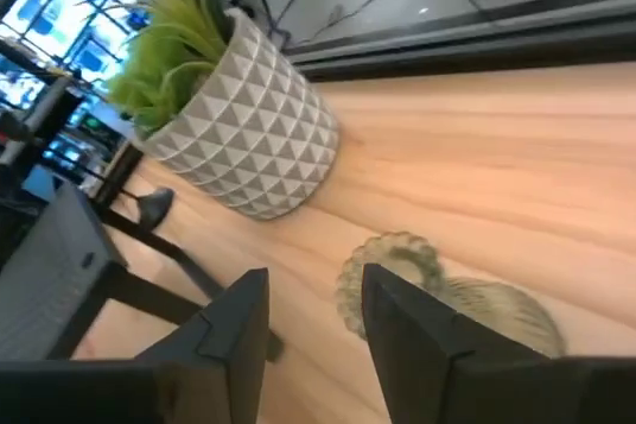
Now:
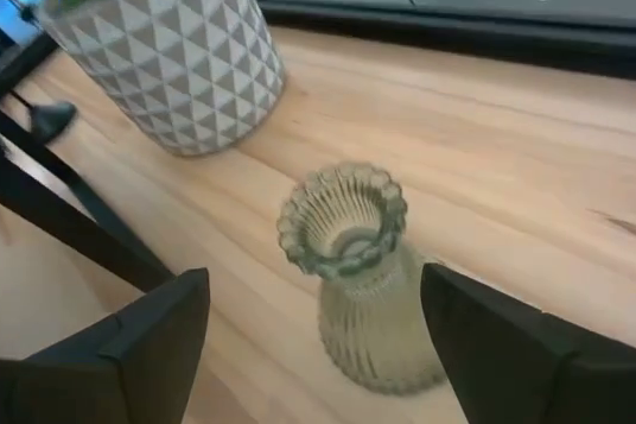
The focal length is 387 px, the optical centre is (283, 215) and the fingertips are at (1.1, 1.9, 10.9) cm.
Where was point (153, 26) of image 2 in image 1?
[216, 127]
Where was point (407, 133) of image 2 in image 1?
[468, 163]
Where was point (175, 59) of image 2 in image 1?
[238, 147]
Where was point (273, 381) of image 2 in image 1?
out of view
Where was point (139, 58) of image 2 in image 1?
[210, 154]
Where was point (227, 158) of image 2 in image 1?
[301, 215]
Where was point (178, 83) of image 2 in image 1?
[245, 165]
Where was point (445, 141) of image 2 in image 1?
[510, 165]
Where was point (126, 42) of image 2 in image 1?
[197, 145]
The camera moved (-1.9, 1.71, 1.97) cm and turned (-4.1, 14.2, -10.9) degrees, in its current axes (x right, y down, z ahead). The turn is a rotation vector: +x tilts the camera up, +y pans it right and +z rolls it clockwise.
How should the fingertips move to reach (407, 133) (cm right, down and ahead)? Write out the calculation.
In image 1: (468, 163)
Lens distortion: small
With the camera's turn undone = (468, 163) rotated by (4.1, -14.2, 10.9) degrees = (371, 165)
Disparity in x = 371 - 407 = -36 px
Pixels from centre = 371 - 283 = 88 px
Depth = (focal length * move right - pixels from centre * move ahead) / disparity = (387 * (-1.9) - 88 * 1.97) / (-36) = (-735.3 - 173.36) / (-36) = -908.66 / (-36) = 25.2 cm
Right of the camera = (x - centre x) * depth / focal length = (407 - 283) * 25.2 / 387 = 8.1 cm
Down from the camera = (y - centre y) * depth / focal length = (133 - 215) * 25.2 / 387 = -5.3 cm
From the fingertips = (right, down, depth) - fingertips = (8.1, -5.3, 25.2) - (1.1, 1.9, 10.9) = (7.0, -7.2, 14.3) cm
Between the fingers? no
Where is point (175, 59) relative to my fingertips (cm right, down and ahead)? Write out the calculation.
In image 1: (238, 147)
Lens distortion: small
With the camera's turn undone = (238, 147) rotated by (4.1, -14.2, 10.9) degrees = (153, 96)
Disparity in y = 96 - 59 = 37 px
Pixels from centre = 96 - 215 = -119 px
Depth = (focal length * move down - pixels from centre * move ahead) / disparity = (387 * 1.71 - (-119) * 1.97) / 37 = (661.77 - (-234.43)) / 37 = 896.2 / 37 = 24.2 cm
Right of the camera = (x - centre x) * depth / focal length = (175 - 283) * 24.2 / 387 = -6.8 cm
Down from the camera = (y - centre y) * depth / focal length = (59 - 215) * 24.2 / 387 = -9.8 cm
From the fingertips = (right, down, depth) - fingertips = (-6.8, -9.8, 24.2) - (1.1, 1.9, 10.9) = (-7.9, -11.7, 13.3) cm
Between the fingers? no
